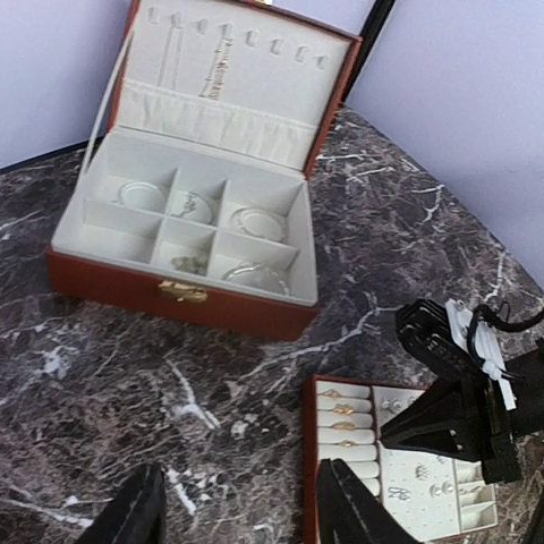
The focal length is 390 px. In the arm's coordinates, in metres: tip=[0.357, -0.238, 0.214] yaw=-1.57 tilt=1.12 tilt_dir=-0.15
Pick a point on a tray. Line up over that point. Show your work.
Tray: at (308, 453)
Going straight down, the gripper lands at: (162, 515)
Gap right in the picture ≈ 0.114 m
Gap up in the picture ≈ 0.053 m
Picture right, in the arm's axes = (cos(yaw), sin(yaw)) = (cos(-1.57), sin(-1.57)) = (0.001, -1.000)
Picture up, in the arm's axes = (-sin(yaw), cos(yaw)) = (1.000, 0.001)
Move = gap right * picture right + gap up * picture up = 0.114 * (0.001, -1.000) + 0.053 * (1.000, 0.001) = (0.053, -0.114) m
Goal = tip + move = (0.357, -0.238) + (0.053, -0.114) = (0.410, -0.352) m
Length of the move = sqrt(0.053^2 + (-0.114)^2) = 0.126 m
Lined up before the move (within 0.02 m)? 0.126 >= 0.02, so no
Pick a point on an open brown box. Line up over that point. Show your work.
Open brown box: at (220, 307)
Going straight down, the gripper lands at: (162, 515)
Gap right in the picture ≈ 0.032 m
Gap up in the picture ≈ 0.166 m
Picture right, in the arm's axes = (cos(yaw), sin(yaw)) = (cos(-1.57), sin(-1.57)) = (0.001, -1.000)
Picture up, in the arm's axes = (-sin(yaw), cos(yaw)) = (1.000, 0.001)
Move = gap right * picture right + gap up * picture up = 0.032 * (0.001, -1.000) + 0.166 * (1.000, 0.001) = (0.166, -0.032) m
Goal = tip + move = (0.357, -0.238) + (0.166, -0.032) = (0.523, -0.270) m
Length of the move = sqrt(0.166^2 + (-0.032)^2) = 0.169 m
Lined up before the move (within 0.02 m)? 0.169 >= 0.02, so no
